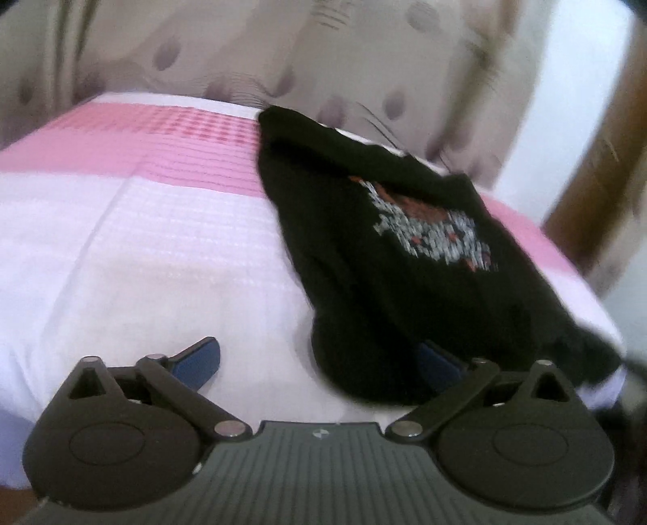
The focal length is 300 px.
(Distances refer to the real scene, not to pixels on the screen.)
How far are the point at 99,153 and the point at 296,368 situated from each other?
1.044 ft

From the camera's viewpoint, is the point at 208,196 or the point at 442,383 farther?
the point at 208,196

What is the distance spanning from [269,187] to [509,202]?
0.88 meters

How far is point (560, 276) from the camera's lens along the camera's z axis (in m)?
0.51

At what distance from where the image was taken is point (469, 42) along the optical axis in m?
0.48

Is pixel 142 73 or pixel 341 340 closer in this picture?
pixel 341 340

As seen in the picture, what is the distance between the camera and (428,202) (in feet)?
1.38

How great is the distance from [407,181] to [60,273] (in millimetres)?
430

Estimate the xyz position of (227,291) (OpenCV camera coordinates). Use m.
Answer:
(-0.060, 0.012, 0.191)

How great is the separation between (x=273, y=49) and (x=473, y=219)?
48.9cm

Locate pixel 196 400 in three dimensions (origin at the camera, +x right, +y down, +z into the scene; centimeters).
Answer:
(-3.3, 3.4, 7.2)

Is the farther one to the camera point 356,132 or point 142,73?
point 356,132

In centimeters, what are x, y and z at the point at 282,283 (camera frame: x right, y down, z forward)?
(-2.6, 0.7, 21.3)

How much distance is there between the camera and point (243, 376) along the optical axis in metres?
0.15

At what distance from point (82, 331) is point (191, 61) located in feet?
1.88

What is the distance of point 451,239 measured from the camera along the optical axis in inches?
14.00

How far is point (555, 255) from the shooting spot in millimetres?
607

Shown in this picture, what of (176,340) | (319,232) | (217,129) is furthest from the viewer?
(217,129)

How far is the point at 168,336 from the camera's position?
0.497 ft

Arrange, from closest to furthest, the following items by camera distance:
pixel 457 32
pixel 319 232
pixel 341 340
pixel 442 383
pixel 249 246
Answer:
pixel 442 383
pixel 341 340
pixel 249 246
pixel 319 232
pixel 457 32

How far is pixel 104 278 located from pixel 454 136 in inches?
29.39

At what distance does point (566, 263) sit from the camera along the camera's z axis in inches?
23.83

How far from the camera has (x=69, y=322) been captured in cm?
12.8
